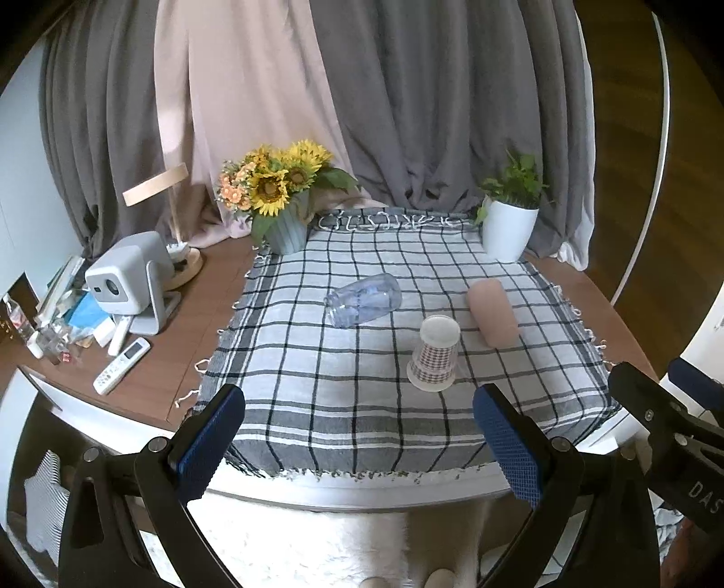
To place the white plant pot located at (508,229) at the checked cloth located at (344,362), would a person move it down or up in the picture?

down

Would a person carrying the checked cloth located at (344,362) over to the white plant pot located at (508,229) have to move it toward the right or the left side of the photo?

right

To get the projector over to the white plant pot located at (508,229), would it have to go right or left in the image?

right

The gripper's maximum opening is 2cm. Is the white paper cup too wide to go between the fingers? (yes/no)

yes

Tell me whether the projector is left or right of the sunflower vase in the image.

left

